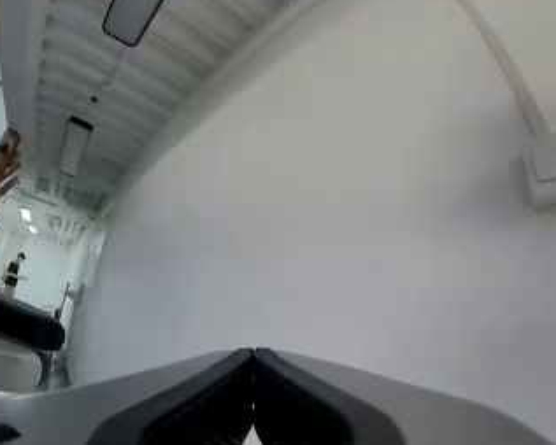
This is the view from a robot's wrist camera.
Measure pixel (399, 127) to pixel (207, 120), straight line. In cm, please. 100.0
checking depth order, pixel (197, 317) or pixel (207, 120) nearer the camera? pixel (197, 317)
Find the depth of pixel (399, 127). In cm, please. 47.9
Give me the range from the camera to pixel (251, 263). In cm, please. 66.1
How far away does pixel (153, 197) sit from the point where this was shot, in cm? 149.0
